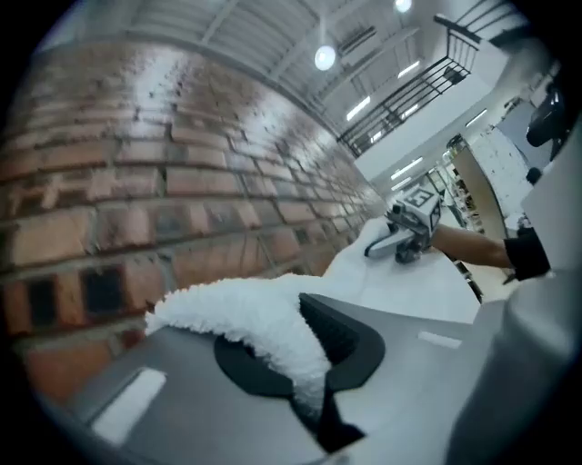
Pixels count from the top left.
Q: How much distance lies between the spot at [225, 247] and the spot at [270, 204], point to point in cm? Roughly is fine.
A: 12 centimeters
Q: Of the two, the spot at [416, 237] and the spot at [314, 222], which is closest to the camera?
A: The spot at [416, 237]
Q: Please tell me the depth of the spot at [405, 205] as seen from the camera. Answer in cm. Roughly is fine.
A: 23 centimeters
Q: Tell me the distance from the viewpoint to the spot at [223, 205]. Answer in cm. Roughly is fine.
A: 17 centimeters
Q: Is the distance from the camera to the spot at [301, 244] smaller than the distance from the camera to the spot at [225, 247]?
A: No
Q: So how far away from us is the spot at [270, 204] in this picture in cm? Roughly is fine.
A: 24 centimeters
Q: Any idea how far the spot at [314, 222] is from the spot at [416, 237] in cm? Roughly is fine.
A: 22 centimeters
